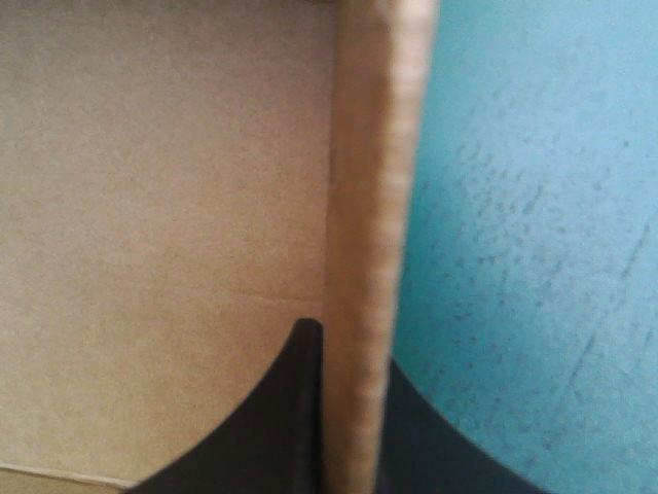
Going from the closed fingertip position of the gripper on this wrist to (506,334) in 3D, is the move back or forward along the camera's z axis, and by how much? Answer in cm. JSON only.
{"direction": "forward", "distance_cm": 10.4}

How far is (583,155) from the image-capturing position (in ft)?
0.741

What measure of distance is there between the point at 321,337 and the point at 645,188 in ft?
0.584

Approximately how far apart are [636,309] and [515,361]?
2.11 inches

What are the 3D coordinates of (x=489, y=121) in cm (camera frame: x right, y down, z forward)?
(7.6, -4.7, 23.8)

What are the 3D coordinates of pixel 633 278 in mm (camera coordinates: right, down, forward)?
(128, 23, 214)

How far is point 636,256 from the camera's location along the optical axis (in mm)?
215

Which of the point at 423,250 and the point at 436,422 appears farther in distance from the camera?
the point at 423,250

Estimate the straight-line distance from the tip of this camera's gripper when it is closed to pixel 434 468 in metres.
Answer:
0.059

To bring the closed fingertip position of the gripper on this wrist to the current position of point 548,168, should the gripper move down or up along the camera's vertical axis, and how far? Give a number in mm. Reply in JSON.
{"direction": "up", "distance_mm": 57}

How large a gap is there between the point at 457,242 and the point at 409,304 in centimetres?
3.6

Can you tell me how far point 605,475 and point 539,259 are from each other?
91 millimetres

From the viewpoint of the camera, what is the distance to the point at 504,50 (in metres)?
0.240

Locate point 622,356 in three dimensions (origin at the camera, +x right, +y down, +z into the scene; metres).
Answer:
(0.122, 0.055, 0.212)

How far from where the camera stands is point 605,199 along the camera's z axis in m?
0.221

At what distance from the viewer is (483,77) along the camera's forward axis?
0.791 feet

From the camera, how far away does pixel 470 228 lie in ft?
0.771

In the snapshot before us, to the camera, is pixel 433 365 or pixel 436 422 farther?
pixel 433 365

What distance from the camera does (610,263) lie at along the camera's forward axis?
0.217 meters

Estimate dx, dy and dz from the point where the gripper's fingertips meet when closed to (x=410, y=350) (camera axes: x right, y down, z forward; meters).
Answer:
(0.037, 0.027, 0.114)

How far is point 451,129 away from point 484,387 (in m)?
0.119

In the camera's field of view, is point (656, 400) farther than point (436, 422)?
Yes

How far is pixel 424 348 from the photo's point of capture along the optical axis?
0.235m

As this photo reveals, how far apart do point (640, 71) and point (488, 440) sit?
0.174 meters

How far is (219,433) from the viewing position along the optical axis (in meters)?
0.073
